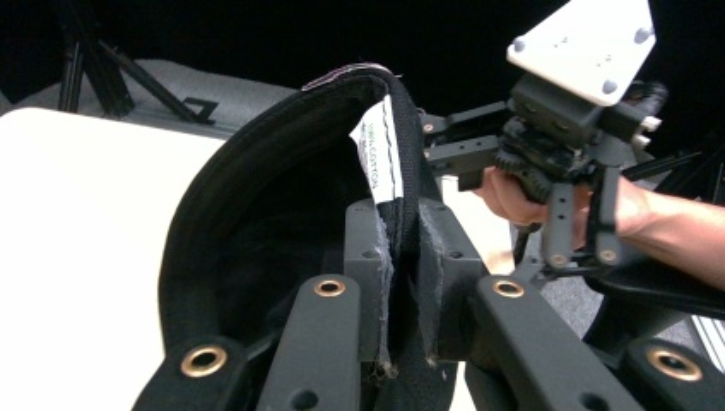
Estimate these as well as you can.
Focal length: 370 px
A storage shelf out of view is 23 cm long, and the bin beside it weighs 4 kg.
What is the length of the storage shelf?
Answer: 23 cm
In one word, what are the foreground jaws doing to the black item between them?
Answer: Gripping
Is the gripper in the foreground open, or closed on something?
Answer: closed on something
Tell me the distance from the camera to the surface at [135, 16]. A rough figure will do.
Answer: Estimated at 1386 mm.
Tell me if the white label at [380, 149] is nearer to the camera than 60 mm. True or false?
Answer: false
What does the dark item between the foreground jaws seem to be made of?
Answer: It seems to be made of fabric.
